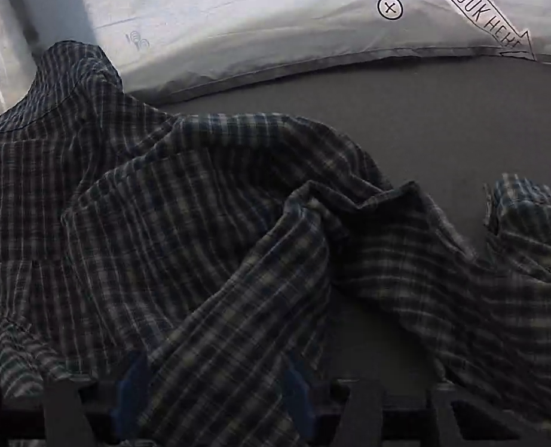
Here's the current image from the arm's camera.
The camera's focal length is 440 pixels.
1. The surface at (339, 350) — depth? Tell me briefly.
Maybe 8.4 inches.
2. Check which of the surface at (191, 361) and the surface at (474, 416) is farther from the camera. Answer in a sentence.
The surface at (191, 361) sits farther back.
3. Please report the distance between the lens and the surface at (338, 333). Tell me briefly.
Around 8.7 inches.
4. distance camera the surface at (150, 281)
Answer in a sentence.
It's about 9.1 inches away.
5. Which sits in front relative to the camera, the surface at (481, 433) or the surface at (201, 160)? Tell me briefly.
The surface at (481, 433), I think.
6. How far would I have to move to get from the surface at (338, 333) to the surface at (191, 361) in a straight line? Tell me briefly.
Looks like 3.3 inches.
